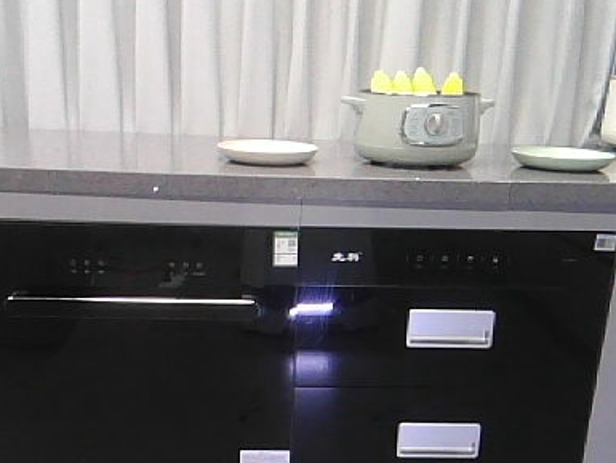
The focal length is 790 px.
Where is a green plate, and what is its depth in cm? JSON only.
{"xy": [562, 157], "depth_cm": 148.8}
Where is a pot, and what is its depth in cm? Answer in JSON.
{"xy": [418, 132], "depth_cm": 144.4}
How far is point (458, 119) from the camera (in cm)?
144.9
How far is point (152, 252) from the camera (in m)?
1.406
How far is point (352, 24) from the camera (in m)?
1.857
